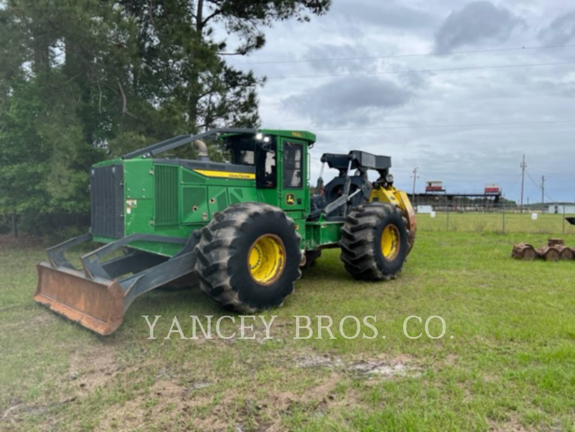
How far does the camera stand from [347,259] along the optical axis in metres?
7.63

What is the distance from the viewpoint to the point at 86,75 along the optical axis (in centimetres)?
1105

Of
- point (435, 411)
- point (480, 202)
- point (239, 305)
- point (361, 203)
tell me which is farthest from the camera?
point (480, 202)

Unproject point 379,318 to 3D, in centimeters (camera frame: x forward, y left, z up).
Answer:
(550, -116, -129)

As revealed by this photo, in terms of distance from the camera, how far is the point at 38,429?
3.04 m

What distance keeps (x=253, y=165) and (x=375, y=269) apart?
274cm

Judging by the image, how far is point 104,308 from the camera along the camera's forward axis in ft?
15.5

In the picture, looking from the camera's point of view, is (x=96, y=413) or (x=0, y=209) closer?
(x=96, y=413)

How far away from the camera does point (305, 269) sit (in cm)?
920

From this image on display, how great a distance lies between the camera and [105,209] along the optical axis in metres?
5.98

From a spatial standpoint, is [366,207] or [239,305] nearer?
[239,305]

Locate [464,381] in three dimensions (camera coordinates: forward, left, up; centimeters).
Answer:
(371, -151, -141)

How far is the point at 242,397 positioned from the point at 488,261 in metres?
8.32

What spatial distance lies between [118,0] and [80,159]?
4.50m

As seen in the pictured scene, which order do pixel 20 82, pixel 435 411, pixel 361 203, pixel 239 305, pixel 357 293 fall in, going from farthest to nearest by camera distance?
pixel 20 82 → pixel 361 203 → pixel 357 293 → pixel 239 305 → pixel 435 411

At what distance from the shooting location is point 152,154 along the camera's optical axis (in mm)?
6137

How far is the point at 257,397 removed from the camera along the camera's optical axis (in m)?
3.46

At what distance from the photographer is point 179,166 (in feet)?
19.4

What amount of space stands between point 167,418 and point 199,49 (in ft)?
32.9

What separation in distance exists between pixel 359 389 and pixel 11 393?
9.37 ft

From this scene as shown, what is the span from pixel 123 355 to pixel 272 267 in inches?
88.9

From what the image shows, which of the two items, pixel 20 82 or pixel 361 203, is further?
pixel 20 82

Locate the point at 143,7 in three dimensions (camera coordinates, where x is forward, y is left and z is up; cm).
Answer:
(1210, 399, 579)
